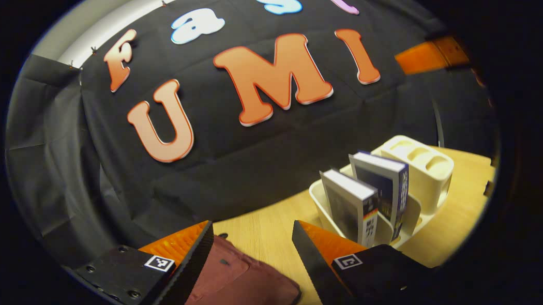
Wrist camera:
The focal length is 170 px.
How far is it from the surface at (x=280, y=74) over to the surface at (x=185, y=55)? 14.6 in
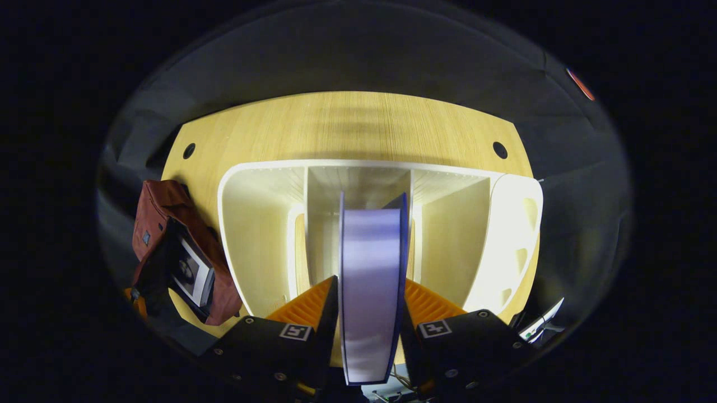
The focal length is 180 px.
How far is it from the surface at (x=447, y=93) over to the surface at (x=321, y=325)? 20.0 in
